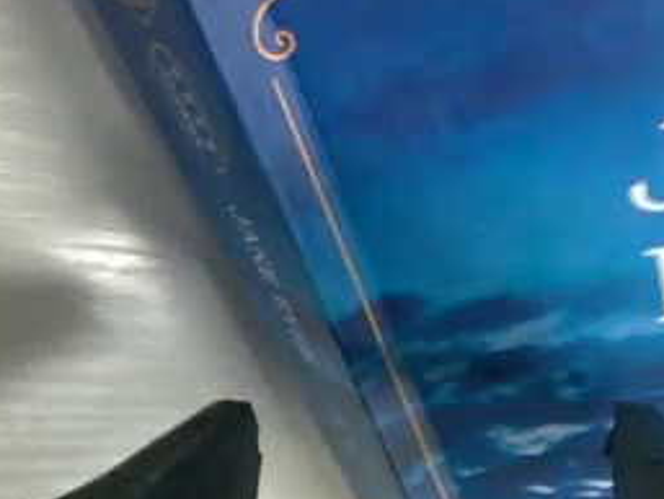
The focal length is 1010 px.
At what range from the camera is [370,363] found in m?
0.141

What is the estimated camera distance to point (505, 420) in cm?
14.4

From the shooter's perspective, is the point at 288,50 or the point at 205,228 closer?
the point at 288,50

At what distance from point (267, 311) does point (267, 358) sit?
0.111 feet

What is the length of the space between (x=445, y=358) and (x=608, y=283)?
2.5 cm

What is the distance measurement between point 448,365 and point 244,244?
1.29 inches

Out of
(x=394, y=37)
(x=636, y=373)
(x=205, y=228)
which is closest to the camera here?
(x=394, y=37)

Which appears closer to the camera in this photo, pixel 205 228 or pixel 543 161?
pixel 543 161

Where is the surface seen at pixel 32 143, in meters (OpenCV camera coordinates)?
(-0.041, -0.014, 0.147)

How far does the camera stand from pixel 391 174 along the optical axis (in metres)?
0.124

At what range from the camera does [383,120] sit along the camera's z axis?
0.396ft

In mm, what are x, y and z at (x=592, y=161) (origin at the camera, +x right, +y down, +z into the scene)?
(31, -11, 120)

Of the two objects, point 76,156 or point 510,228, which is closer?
point 510,228

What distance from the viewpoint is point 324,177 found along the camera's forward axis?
4.96 inches

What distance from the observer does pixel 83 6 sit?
0.145 metres

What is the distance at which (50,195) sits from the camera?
15.1 cm

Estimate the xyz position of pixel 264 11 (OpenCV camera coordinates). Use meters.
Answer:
(-0.007, -0.026, 0.115)

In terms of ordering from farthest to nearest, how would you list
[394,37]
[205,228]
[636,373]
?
[205,228] → [636,373] → [394,37]

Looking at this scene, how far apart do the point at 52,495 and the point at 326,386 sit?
1.99 inches

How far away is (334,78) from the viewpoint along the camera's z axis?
119mm

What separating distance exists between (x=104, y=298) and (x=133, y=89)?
3.3 centimetres

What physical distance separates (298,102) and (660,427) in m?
0.061

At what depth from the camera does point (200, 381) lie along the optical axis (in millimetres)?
178
